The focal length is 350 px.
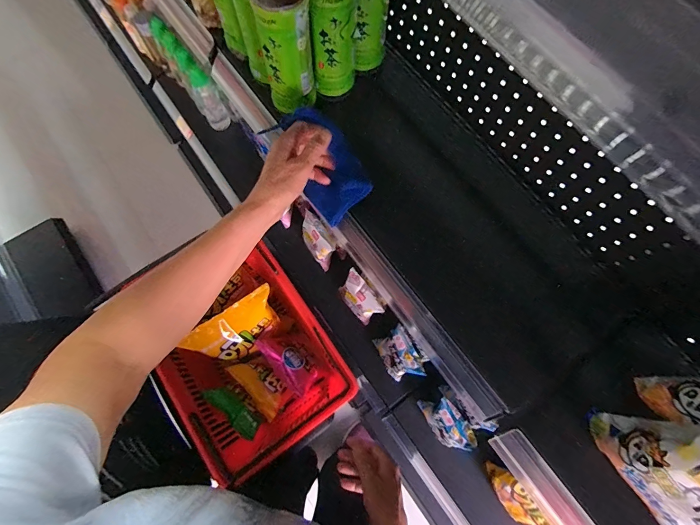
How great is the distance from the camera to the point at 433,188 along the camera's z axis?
1.943ft

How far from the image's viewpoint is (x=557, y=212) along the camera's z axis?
1.638 ft

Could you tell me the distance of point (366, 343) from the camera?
1.056 m

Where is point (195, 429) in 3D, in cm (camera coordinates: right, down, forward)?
(-31.5, 34.0, 70.7)

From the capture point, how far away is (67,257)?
1.550m

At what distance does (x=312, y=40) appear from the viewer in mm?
452

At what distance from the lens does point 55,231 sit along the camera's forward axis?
1460 millimetres

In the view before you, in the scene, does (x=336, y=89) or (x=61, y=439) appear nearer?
(x=61, y=439)

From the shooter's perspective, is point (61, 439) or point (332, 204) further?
point (332, 204)

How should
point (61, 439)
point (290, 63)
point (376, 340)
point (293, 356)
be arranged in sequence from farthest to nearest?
point (376, 340) → point (293, 356) → point (290, 63) → point (61, 439)

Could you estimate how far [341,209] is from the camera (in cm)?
49.0

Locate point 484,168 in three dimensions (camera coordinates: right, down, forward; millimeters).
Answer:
(210, -146, 543)

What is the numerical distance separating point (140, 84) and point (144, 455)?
1.437 m

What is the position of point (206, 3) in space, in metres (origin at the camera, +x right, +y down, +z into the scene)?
(-0.224, -0.404, 0.542)

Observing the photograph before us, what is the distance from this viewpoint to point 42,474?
22.9cm

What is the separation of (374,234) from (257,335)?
1.244ft

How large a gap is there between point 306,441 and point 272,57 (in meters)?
0.717

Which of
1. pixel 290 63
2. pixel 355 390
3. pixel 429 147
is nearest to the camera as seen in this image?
pixel 290 63

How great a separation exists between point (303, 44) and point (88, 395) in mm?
440

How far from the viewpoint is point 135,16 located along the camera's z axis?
3.735ft

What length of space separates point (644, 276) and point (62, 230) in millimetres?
1916

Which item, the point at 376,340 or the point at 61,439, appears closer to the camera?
the point at 61,439

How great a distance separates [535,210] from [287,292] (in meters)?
0.512
